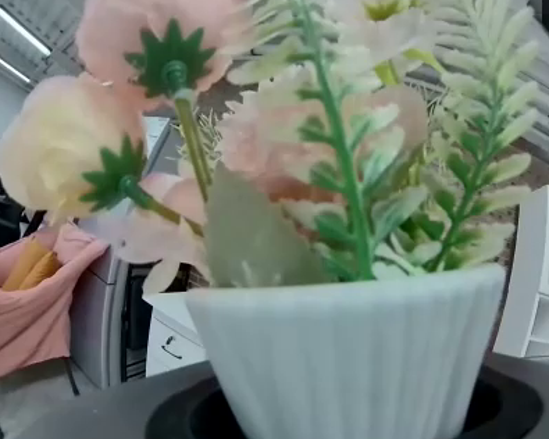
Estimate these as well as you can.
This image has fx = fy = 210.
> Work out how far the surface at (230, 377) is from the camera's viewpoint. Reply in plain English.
From where the picture was taken, the surface at (230, 377) is about 0.060m away.
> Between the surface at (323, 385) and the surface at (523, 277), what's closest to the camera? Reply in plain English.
Of the surface at (323, 385) and the surface at (523, 277), the shallower in depth is the surface at (323, 385).
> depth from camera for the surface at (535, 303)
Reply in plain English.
Measured from the camera, the surface at (535, 303) is 0.478m away.
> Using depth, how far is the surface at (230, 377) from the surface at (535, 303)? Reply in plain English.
Measured point to point, the surface at (230, 377) and the surface at (535, 303) are 1.445m apart.
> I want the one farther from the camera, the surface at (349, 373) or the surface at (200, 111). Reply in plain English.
As for the surface at (349, 373) and the surface at (200, 111), the farther away is the surface at (200, 111).
